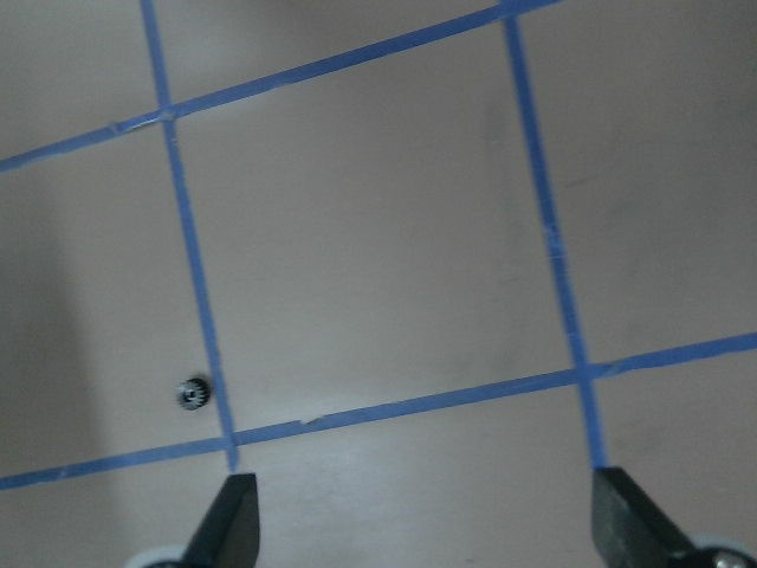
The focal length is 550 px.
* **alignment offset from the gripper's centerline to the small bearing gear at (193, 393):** Left 14.7 centimetres / down 4.6 centimetres.
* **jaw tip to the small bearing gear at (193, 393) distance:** 27.6 centimetres.
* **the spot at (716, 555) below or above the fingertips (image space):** Below.
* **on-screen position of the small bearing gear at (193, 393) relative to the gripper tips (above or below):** Above.
